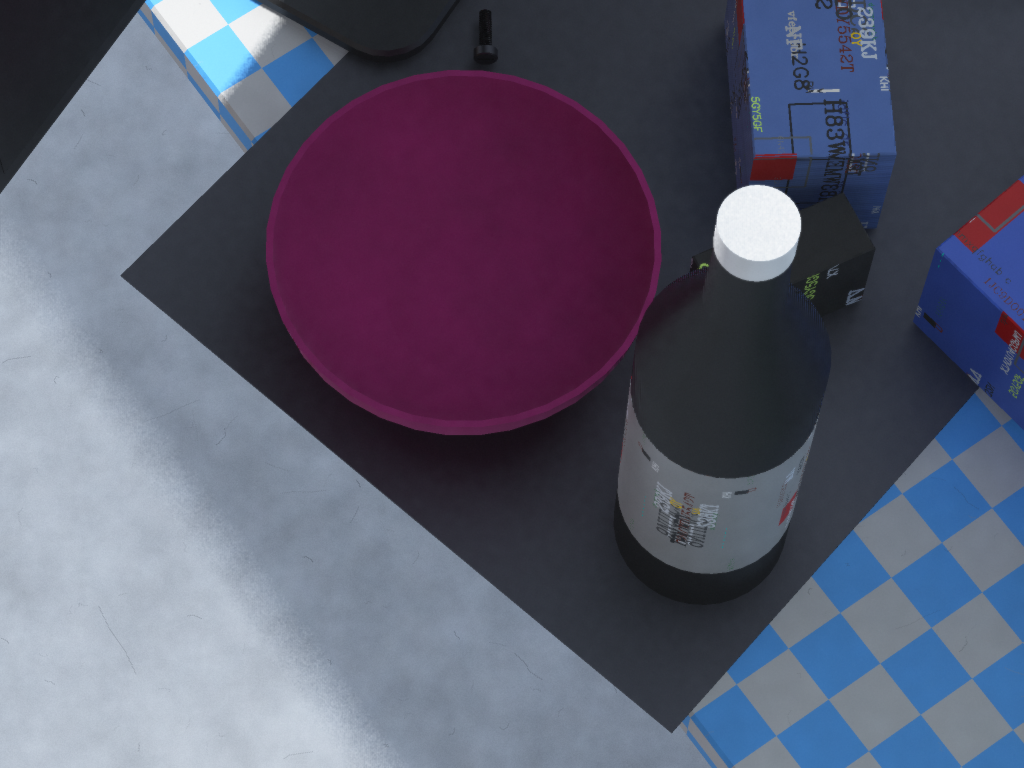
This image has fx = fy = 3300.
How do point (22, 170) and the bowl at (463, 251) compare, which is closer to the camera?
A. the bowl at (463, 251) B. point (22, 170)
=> A.
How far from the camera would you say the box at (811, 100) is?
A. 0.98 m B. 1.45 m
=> B.
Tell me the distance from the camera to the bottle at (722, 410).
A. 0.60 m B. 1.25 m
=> B.
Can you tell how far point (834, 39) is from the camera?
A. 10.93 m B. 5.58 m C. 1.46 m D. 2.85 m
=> C.
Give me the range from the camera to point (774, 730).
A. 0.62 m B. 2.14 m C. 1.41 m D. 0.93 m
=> C.
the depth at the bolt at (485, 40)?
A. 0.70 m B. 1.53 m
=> B.
